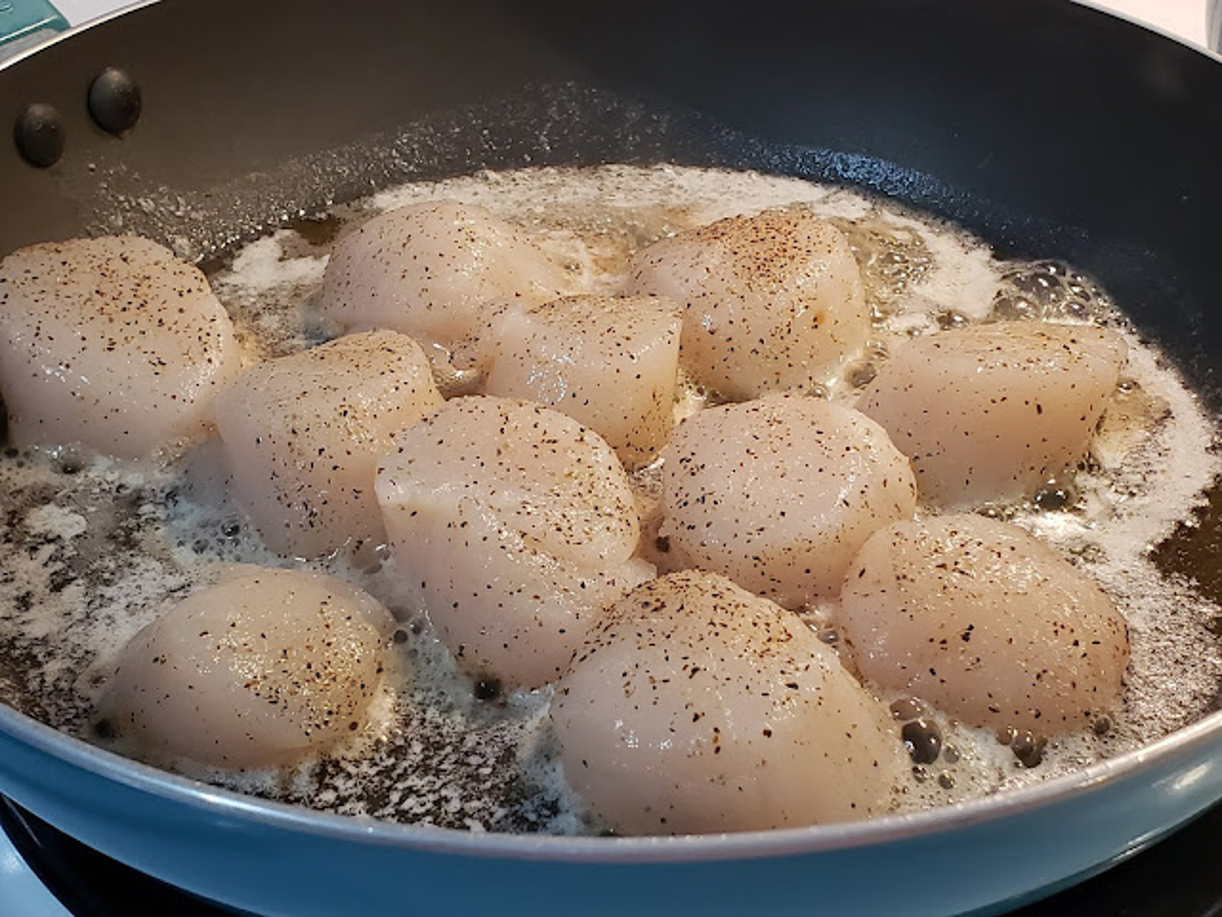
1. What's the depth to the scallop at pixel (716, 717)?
Maybe 23.8 cm.
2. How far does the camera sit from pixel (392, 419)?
The depth is 28.7 cm.
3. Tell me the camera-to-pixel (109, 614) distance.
Maybe 28.0 cm.
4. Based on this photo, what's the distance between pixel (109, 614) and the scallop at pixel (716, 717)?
Looks like 10.0 cm.
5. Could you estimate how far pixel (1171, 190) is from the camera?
34.2 cm.
